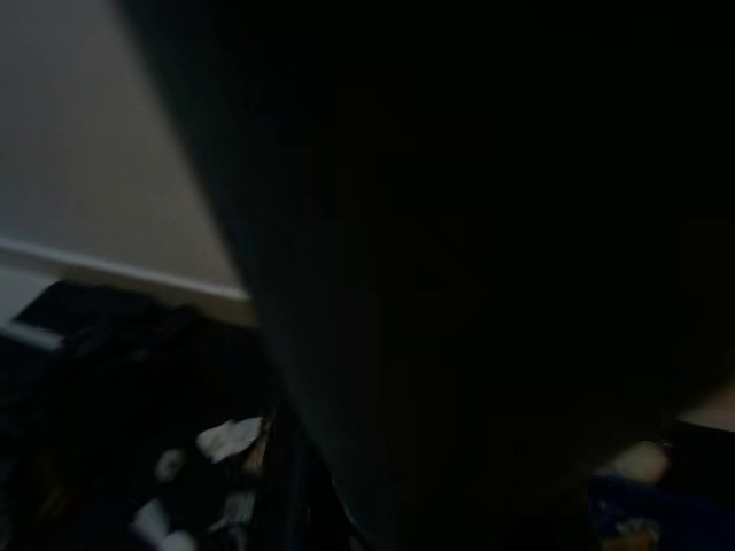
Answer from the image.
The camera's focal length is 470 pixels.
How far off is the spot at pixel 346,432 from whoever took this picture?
6.0 centimetres
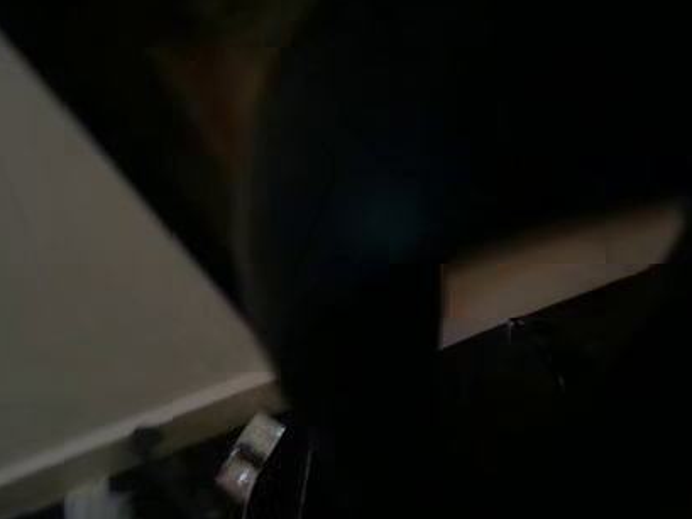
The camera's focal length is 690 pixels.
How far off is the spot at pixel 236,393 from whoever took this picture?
92.2 centimetres
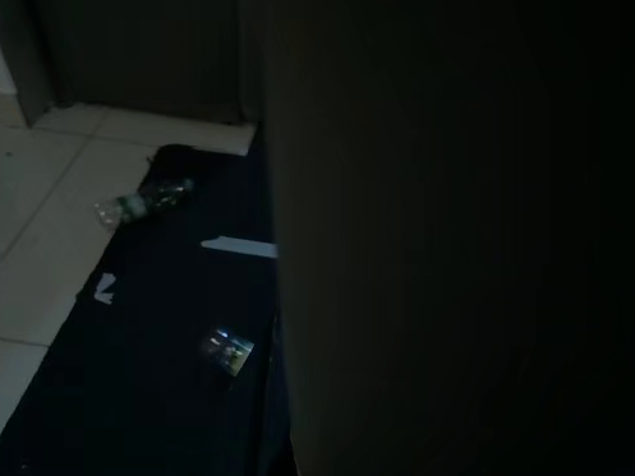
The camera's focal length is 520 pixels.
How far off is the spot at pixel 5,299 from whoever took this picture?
91.5 centimetres
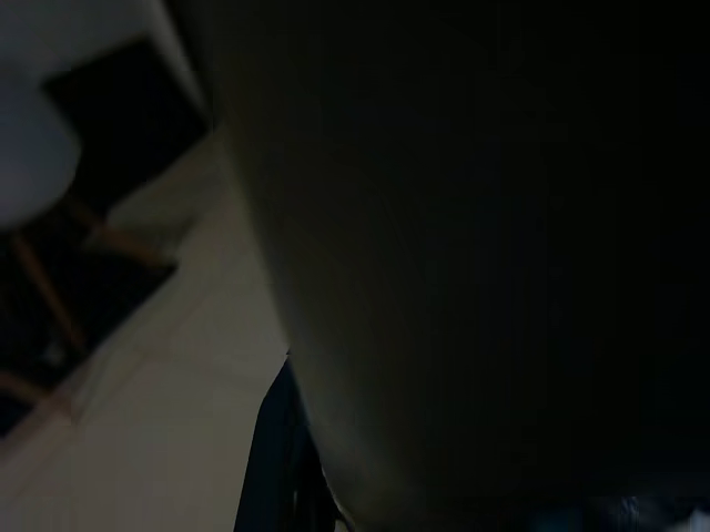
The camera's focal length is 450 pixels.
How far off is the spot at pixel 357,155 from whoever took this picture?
9.7 centimetres
